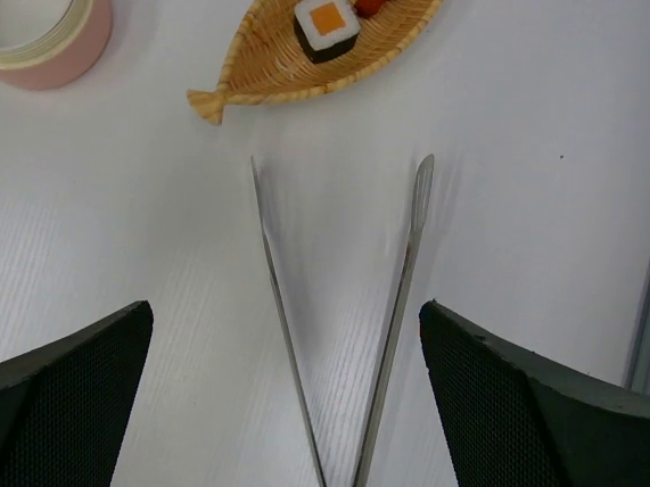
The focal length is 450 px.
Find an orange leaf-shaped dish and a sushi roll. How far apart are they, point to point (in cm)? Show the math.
Orange leaf-shaped dish: pixel (266, 69), depth ~ 33.1 cm
Sushi roll: pixel (325, 19), depth ~ 32.3 cm
Difference across the image ~ 5.4 cm
Depth difference = 33.1 - 32.3 = 0.8 cm
Total distance = sqrt(difference across the image**2 + depth difference**2) = sqrt(5.4**2 + 0.8**2) = 5.5 cm
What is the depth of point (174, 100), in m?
0.345
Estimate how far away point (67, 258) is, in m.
0.332
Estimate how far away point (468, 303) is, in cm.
33.3
